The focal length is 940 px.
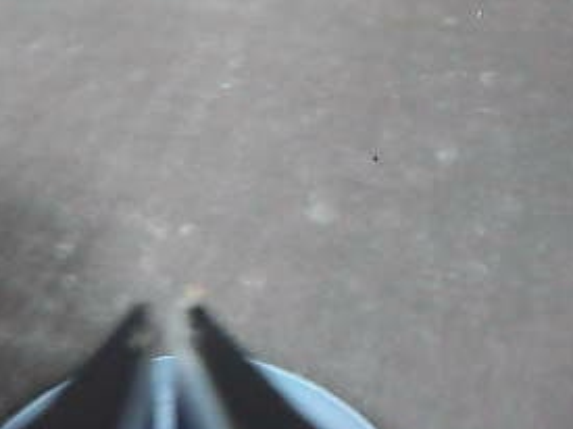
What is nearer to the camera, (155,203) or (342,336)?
(342,336)

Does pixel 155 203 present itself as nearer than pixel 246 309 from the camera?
No

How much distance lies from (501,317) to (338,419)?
0.11m

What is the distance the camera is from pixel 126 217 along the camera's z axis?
0.54 meters

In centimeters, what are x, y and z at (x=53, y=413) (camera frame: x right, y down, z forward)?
(-2.4, 2.0, 9.5)

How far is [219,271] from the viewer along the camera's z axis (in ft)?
1.65

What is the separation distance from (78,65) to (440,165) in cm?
26.3

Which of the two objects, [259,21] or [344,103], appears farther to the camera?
[259,21]

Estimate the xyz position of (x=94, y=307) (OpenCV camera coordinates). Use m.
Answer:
(-0.100, 0.049, 0.487)

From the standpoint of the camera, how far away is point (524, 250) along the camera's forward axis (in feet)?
1.66

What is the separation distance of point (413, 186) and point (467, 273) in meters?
0.07

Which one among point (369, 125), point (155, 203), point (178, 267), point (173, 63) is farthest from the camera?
point (173, 63)

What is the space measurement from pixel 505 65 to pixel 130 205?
26.2 cm

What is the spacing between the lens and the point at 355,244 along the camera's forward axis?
20.23 inches

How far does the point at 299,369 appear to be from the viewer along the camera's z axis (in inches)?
17.95

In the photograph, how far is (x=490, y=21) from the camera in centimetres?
66.4

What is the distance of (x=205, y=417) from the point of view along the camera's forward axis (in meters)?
0.10

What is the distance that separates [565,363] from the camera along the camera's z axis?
456mm

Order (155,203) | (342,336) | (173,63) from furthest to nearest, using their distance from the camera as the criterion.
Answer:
(173,63), (155,203), (342,336)

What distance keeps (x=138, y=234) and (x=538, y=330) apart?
0.697 feet

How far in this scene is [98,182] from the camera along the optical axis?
0.56m

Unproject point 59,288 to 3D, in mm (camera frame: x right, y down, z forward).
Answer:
(-121, 40, 496)

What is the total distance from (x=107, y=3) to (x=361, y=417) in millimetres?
426
